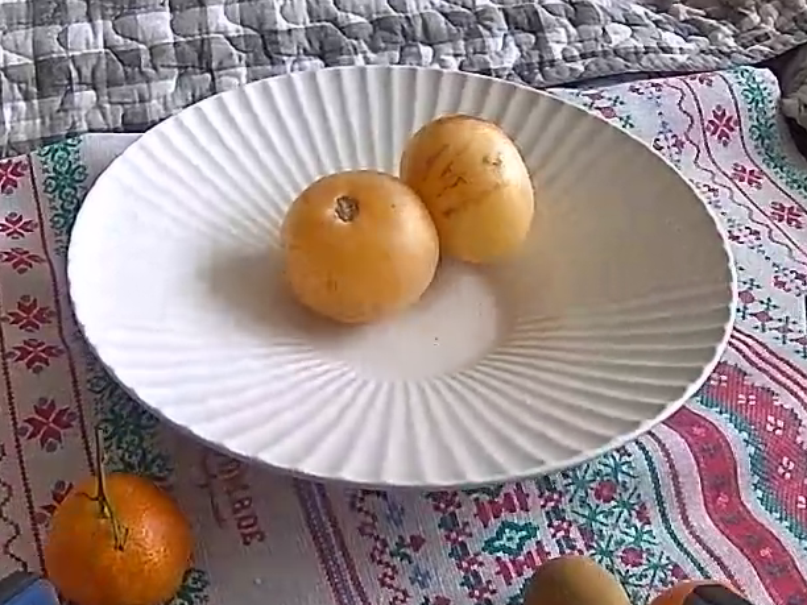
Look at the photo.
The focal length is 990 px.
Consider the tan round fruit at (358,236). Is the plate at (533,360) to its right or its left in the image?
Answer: right
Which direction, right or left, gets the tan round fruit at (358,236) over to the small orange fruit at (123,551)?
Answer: left
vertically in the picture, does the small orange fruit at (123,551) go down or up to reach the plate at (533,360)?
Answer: up
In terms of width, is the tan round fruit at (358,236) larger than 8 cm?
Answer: No
